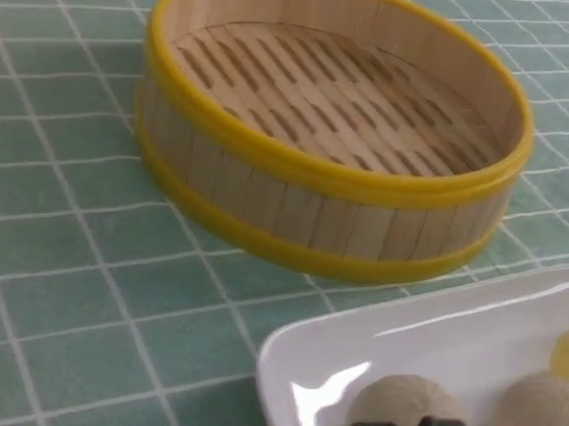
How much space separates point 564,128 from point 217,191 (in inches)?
12.71

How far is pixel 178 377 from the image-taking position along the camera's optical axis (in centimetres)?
39.2

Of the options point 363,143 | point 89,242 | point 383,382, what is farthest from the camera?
point 363,143

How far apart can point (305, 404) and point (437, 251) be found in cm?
13.2

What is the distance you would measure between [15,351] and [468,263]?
246mm

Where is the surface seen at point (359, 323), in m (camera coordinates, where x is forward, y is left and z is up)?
(0.422, -0.034, -0.051)

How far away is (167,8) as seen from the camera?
0.508 meters

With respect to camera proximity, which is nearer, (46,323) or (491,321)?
(46,323)

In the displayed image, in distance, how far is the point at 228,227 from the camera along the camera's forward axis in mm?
464

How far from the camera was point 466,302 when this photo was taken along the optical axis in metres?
0.457

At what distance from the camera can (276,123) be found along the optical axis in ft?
1.688

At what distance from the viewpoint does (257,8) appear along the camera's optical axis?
23.40 inches

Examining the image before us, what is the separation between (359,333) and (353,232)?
0.177ft

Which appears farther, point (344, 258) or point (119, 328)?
point (344, 258)

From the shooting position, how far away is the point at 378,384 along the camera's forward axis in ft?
1.194

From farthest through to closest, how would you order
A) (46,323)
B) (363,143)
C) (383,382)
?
(363,143) → (46,323) → (383,382)

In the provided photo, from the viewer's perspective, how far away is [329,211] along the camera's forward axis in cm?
44.1

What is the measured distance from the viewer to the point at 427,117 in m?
0.557

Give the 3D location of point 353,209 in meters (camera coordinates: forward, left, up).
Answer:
(0.439, -0.033, 0.002)

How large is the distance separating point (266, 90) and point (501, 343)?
20.3 centimetres

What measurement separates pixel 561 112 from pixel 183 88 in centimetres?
35.1

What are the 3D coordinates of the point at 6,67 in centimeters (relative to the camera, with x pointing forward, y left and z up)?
(54.0, 15.5, 8.2)
